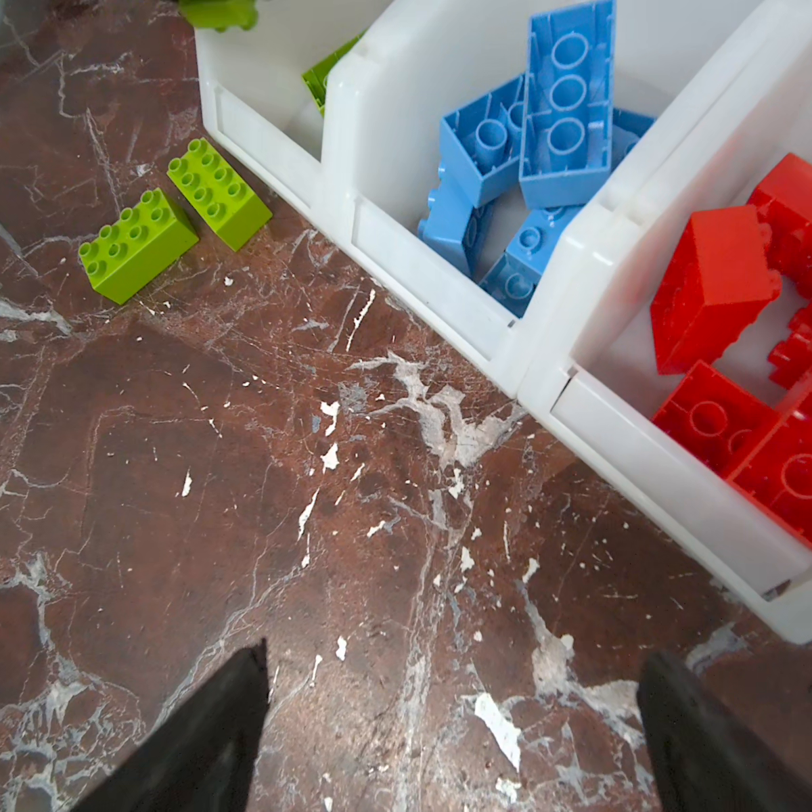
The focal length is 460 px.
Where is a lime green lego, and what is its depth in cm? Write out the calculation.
Location: (136, 246)
Opposite edges: (91, 284), (181, 209)
Size in pixels = sqrt((181 - 91)^2 + (284 - 209)^2) = 117 px
Physical size ≈ 6.8 cm
Depth = focal length * physical size / size in pixels = 460 * 6.8 / 117 = 26.7 cm
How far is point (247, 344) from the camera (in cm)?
25.9
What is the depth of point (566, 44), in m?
0.170
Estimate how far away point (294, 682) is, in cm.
20.6
